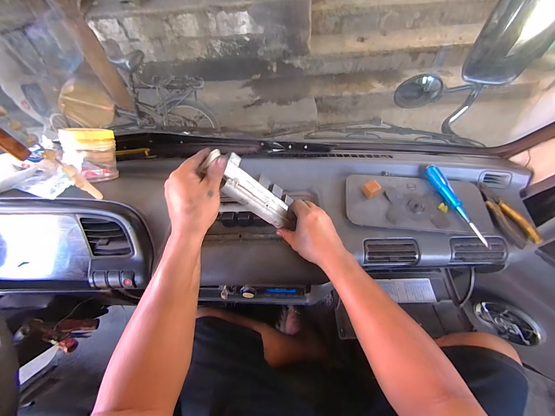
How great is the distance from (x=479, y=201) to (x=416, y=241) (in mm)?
176

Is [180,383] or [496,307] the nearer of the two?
[180,383]

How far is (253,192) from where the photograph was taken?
47.0cm

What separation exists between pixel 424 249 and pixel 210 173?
0.438 m

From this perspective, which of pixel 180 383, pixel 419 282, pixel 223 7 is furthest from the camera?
pixel 223 7

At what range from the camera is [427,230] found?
49.6 cm

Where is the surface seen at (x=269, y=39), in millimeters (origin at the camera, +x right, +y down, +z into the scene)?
(-82, -1652, 2417)

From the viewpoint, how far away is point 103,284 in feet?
1.654

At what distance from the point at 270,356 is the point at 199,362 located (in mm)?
186

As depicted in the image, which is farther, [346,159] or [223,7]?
[223,7]

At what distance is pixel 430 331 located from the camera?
666mm

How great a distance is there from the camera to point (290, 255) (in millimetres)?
491

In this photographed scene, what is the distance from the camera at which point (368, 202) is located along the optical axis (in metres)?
0.535

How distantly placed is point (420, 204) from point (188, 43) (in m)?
2.706

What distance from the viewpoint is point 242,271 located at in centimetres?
49.0

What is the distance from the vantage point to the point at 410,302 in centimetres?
69.6

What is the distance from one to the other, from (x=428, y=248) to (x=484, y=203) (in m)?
0.168

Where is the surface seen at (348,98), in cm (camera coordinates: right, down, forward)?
(73.6, -114.5, 257.4)

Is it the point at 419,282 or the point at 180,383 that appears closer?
the point at 180,383

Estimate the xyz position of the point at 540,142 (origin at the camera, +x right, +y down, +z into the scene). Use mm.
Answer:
(582, -145, 546)

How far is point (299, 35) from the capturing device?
2.388 m

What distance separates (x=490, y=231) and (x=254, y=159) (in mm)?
530

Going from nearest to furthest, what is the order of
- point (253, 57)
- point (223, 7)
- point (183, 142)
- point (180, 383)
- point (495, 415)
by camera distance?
point (180, 383) → point (495, 415) → point (183, 142) → point (223, 7) → point (253, 57)
